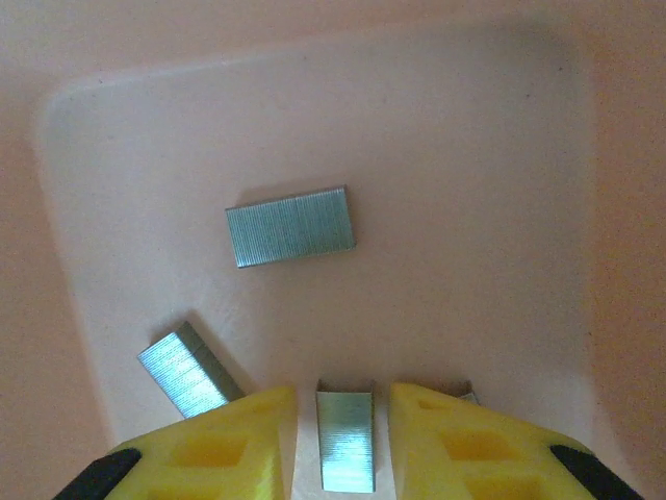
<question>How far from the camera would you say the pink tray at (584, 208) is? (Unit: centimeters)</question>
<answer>8 centimeters.</answer>
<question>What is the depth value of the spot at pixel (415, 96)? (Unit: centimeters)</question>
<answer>8 centimeters.</answer>
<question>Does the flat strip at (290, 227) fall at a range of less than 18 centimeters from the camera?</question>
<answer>Yes.</answer>
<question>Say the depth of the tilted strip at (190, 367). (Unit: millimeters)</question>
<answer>94 millimeters.</answer>
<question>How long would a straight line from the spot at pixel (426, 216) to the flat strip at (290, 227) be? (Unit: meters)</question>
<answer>0.03 meters.</answer>
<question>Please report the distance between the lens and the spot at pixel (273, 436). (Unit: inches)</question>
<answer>3 inches.</answer>
